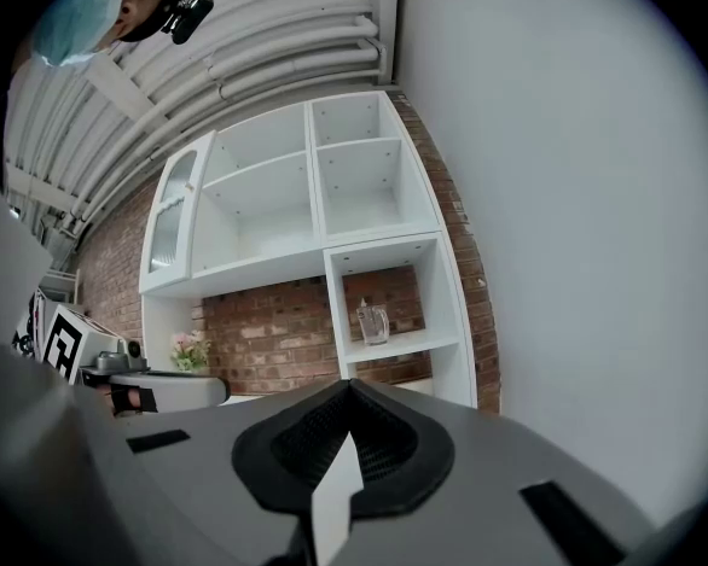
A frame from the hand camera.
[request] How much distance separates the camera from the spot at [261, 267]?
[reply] 45.8cm
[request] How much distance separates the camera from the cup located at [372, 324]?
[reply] 45.4cm
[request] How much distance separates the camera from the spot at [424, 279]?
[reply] 53.2cm
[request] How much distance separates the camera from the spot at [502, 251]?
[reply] 55.6cm
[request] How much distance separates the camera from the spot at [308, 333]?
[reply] 68.1cm
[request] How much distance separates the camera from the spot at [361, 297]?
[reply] 69.3cm
